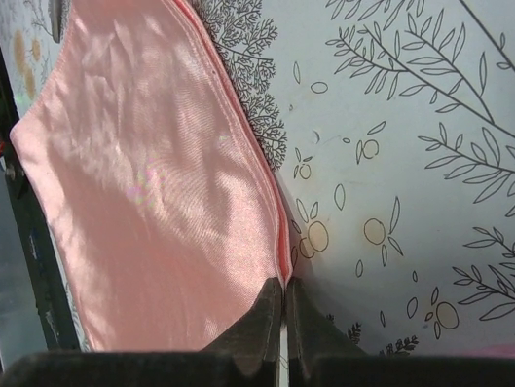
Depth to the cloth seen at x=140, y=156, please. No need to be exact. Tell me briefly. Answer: 218 millimetres from the camera.
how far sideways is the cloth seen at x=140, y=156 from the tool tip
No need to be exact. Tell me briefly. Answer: That's 84 millimetres to the left.
